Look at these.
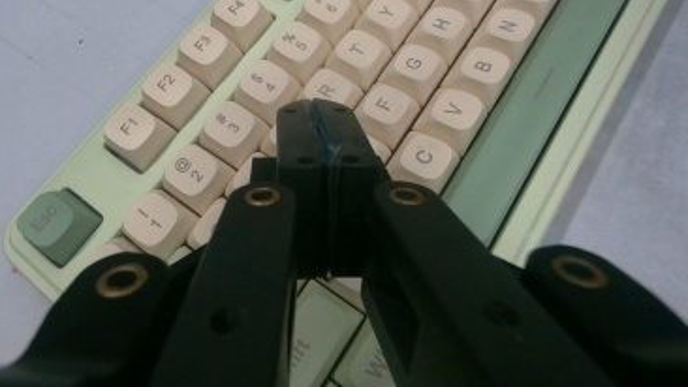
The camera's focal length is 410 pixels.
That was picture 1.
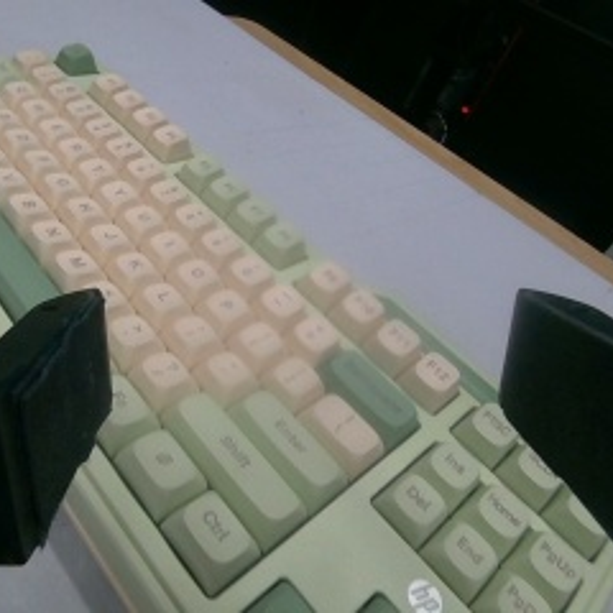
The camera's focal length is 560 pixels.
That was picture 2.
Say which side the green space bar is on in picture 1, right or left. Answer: Right
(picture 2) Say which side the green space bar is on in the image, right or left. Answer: Left
